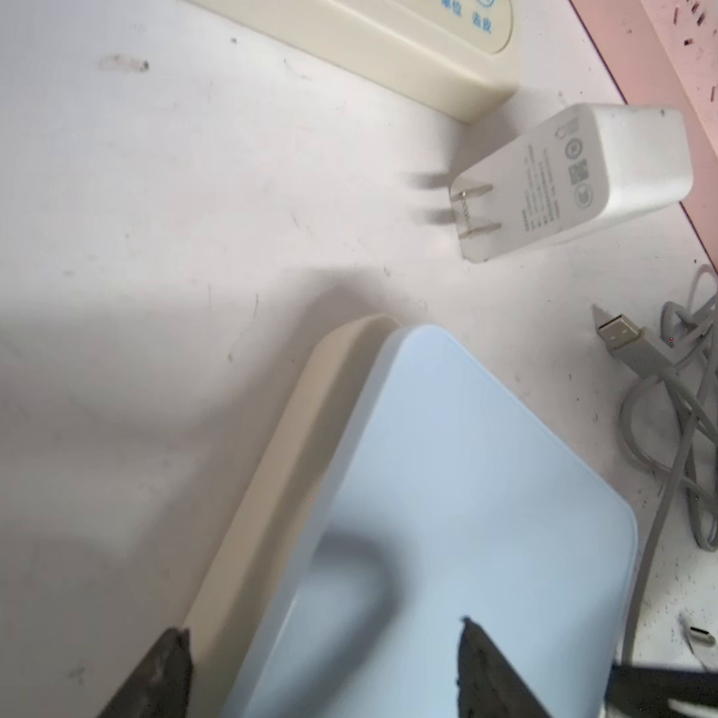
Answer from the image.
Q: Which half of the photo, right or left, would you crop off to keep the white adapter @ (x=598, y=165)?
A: left
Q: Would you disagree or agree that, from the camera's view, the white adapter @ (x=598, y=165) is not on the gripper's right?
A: disagree
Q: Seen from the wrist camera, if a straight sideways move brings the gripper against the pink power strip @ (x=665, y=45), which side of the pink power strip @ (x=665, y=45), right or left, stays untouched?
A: right
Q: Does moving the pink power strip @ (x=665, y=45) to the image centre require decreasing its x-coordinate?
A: yes
